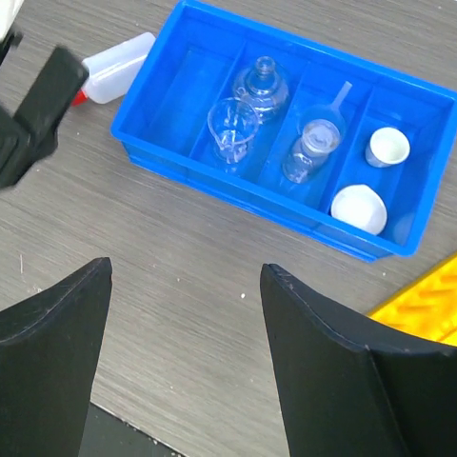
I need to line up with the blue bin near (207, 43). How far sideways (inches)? 0.9in right.
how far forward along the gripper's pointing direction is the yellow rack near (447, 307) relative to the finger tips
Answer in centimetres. Still 11.8cm.
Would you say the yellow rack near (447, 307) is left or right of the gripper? Right.
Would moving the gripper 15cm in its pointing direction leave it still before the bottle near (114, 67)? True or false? true
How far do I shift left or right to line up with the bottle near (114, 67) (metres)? About 0.095m left, I think.
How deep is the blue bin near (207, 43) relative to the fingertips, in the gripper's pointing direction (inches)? 16.6in.
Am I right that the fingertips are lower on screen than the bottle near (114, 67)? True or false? True.
